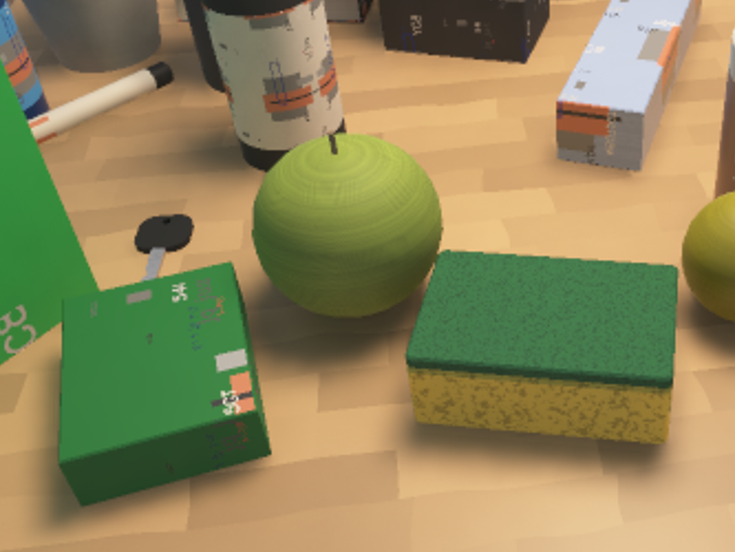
I'd like the distance from the camera to the marker at (x=100, y=102). (in meters) Answer: Around 0.60 m.
What's the range from the camera to the spot at pixel (x=455, y=232)? (in meters) Answer: Roughly 0.48 m.
What depth does the camera see the spot at pixel (x=146, y=464) at? (in meters) Answer: Maybe 0.38 m.
What's the camera depth reading for the sponge at (x=546, y=345)? (in meters) Answer: About 0.36 m from the camera.
